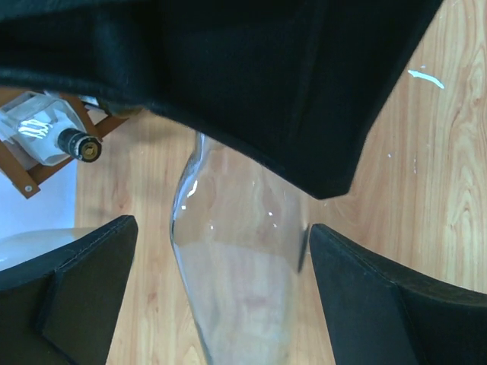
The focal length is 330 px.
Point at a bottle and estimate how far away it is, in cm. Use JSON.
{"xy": [42, 122], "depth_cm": 38.3}
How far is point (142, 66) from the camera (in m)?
0.062
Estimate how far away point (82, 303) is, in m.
0.097
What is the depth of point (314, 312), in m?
0.339
